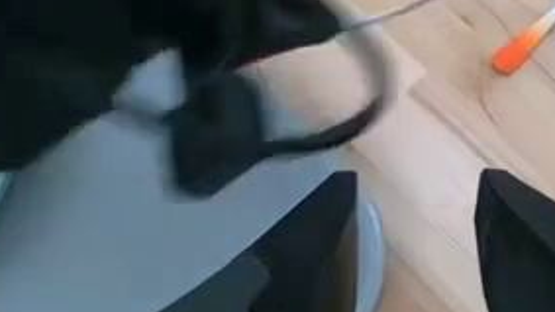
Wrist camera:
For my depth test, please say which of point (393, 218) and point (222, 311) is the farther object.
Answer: point (393, 218)
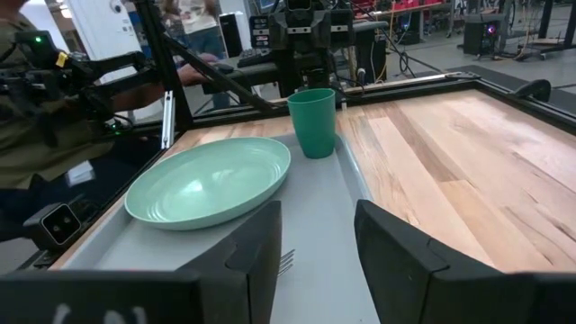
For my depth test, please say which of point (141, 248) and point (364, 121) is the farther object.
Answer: point (364, 121)
